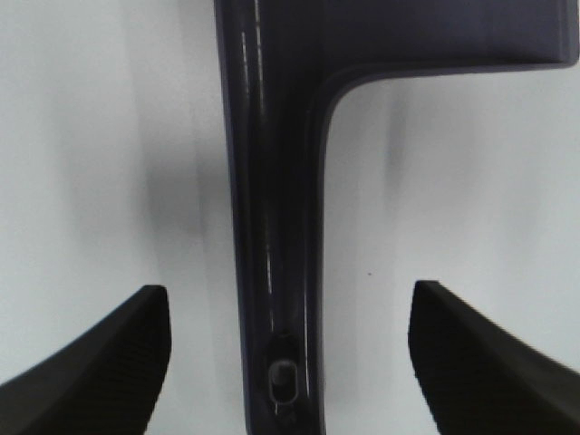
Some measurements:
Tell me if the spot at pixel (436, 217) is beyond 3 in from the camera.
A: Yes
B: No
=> A
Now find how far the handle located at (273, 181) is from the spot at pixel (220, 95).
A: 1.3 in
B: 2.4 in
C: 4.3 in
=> A
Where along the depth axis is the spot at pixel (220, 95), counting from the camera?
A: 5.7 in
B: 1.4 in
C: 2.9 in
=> A
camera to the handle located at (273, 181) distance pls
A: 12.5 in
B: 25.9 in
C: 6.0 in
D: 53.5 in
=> C
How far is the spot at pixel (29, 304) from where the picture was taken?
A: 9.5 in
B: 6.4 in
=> B
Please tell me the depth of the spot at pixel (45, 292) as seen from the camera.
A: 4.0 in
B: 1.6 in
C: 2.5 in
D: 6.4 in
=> D
